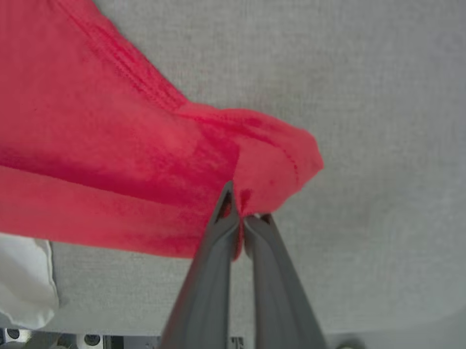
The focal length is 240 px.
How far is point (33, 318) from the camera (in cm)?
16.4
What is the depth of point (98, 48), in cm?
14.5
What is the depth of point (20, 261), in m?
0.164
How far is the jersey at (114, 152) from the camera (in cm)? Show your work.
Real span: about 13.6 cm
Edge pixels: (101, 247), (130, 42)
Span in pixels = sqrt((130 - 101)^2 + (247 - 42)^2) = 207 px
Depth = focal length * real span / span in pixels = 240 * 13.6 / 207 = 15.8 cm
